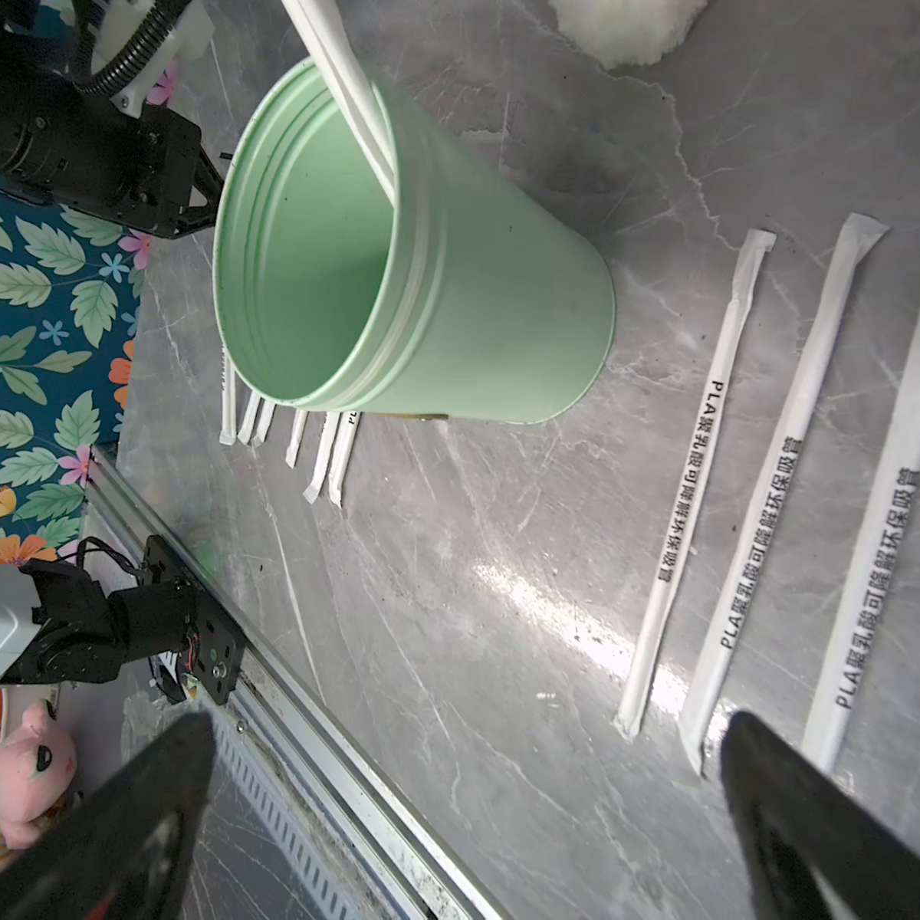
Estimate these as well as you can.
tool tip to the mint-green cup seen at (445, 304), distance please Approximately 116 millimetres.
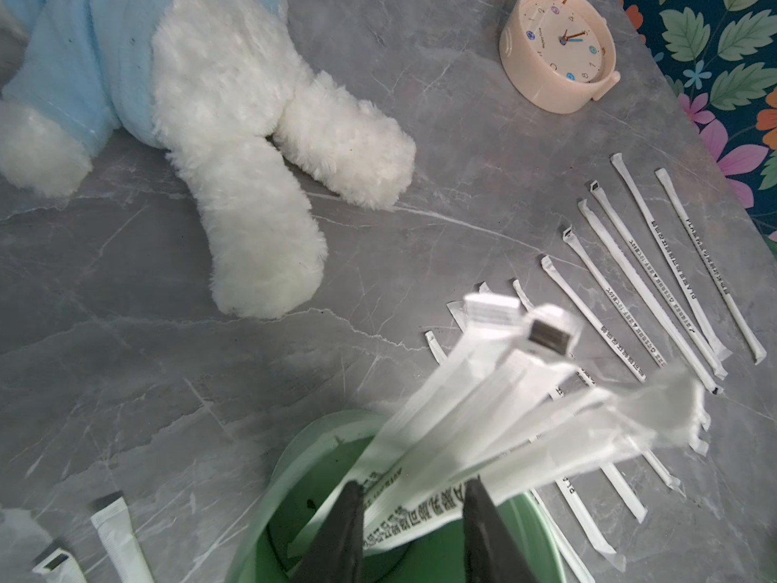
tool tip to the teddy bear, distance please Approximately 218 millimetres.
